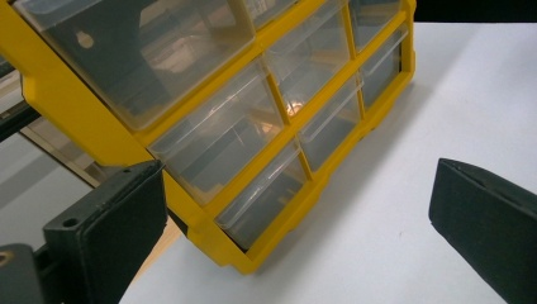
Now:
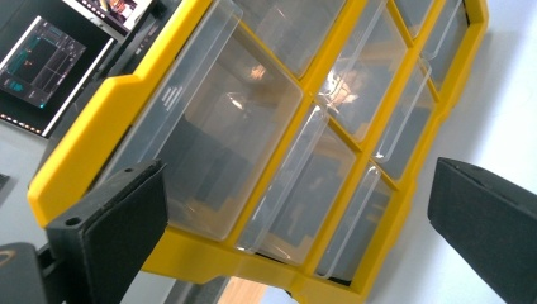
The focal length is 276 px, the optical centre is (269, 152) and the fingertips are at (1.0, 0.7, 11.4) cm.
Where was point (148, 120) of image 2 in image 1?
out of view
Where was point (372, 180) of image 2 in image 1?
[291, 153]
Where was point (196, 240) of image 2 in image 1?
[114, 115]
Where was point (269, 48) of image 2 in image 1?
out of view
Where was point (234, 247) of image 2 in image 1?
[147, 147]
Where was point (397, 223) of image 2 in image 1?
[302, 209]
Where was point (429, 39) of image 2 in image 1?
[369, 60]
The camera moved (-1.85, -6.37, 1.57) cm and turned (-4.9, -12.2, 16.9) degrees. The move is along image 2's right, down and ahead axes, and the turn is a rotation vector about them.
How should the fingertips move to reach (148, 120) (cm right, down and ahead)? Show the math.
In image 1: out of view, so can't triangulate
Depth ~ 12.5 cm
Right of the camera = (x - centre x) * depth / focal length = (148 - 269) * 12.5 / 276 = -5.5 cm
Down from the camera = (y - centre y) * depth / focal length = (120 - 152) * 12.5 / 276 = -1.4 cm
From the fingertips = (right, down, depth) - fingertips = (-5.5, -1.4, 12.5) - (1.0, 0.7, 11.4) = (-6.5, -2.1, 1.1) cm
Between the fingers? no
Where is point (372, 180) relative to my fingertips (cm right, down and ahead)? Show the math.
In image 1: (291, 153)
Lens distortion: small
Corrected for the turn = (291, 153) rotated by (4.9, 12.2, -16.9) degrees = (347, 114)
Shift in y = 114 - 180 = -66 px
Pixels from centre = 114 - 152 = -38 px
Depth = (focal length * move down - pixels from centre * move ahead) / shift = (276 * (-6.37) - (-38) * 1.57) / (-66) = (-1758.12 - (-59.66)) / (-66) = -1698.46 / (-66) = 25.7 cm
Right of the camera = (x - centre x) * depth / focal length = (372 - 269) * 25.7 / 276 = 9.6 cm
Down from the camera = (y - centre y) * depth / focal length = (180 - 152) * 25.7 / 276 = 2.6 cm
From the fingertips = (right, down, depth) - fingertips = (9.6, 2.6, 25.7) - (1.0, 0.7, 11.4) = (8.6, 1.9, 14.3) cm
Between the fingers? no
